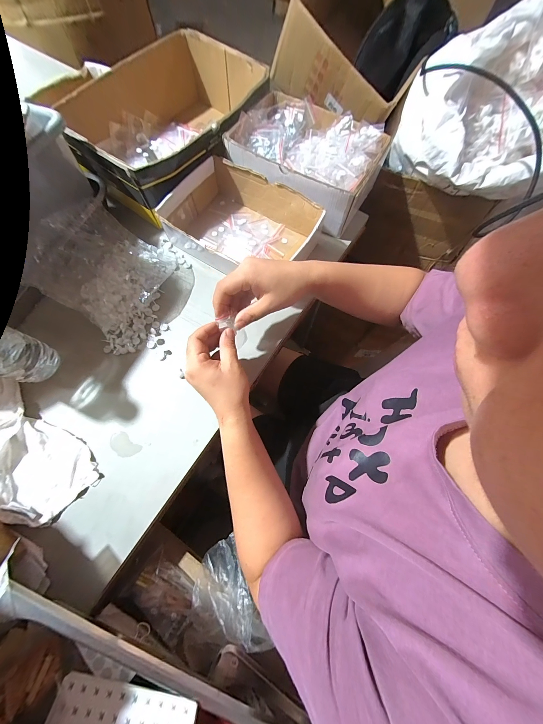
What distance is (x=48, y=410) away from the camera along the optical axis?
14.10 inches

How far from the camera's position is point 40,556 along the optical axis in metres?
0.304

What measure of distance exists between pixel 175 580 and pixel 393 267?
552mm

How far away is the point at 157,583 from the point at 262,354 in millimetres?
356

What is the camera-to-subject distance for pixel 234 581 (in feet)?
1.183

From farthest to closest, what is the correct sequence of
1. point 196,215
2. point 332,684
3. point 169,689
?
point 196,215 > point 169,689 > point 332,684

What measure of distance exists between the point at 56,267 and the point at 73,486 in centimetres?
32.1

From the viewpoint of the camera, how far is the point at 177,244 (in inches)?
17.86

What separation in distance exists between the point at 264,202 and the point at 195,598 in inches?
25.20

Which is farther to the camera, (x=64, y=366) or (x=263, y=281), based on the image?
(x=64, y=366)

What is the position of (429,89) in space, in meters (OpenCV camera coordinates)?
(0.248, -0.427, 0.384)

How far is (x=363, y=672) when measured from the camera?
0.457 feet

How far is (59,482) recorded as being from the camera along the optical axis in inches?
12.95

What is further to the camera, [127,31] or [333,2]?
[127,31]

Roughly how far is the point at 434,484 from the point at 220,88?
804mm

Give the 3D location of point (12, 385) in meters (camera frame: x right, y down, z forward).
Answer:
(-0.378, 0.034, 0.358)

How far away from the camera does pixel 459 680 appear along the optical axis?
114 millimetres

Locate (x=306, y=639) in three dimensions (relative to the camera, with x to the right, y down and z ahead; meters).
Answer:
(0.027, 0.211, 0.186)

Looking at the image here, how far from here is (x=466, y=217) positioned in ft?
1.614

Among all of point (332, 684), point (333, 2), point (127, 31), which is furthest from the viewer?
point (127, 31)

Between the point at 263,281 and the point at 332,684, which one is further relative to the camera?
the point at 263,281

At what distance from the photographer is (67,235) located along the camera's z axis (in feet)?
1.240

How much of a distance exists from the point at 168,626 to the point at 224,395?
1.092ft
